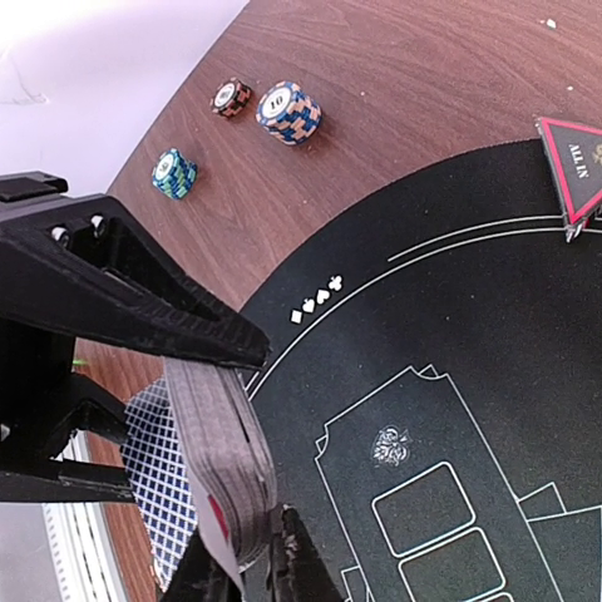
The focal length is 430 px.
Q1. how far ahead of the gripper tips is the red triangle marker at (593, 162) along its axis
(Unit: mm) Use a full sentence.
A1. The red triangle marker at (593, 162) lies ahead of the gripper tips, along the gripper axis, by 93 mm.

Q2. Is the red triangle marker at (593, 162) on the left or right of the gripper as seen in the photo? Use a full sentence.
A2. Relative to the gripper, the red triangle marker at (593, 162) is on the right.

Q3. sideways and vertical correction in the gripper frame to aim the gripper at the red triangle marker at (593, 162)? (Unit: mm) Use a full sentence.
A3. In the gripper frame, pointing the fingers straight at the red triangle marker at (593, 162) calls for a shift of 158 mm right and 87 mm up.

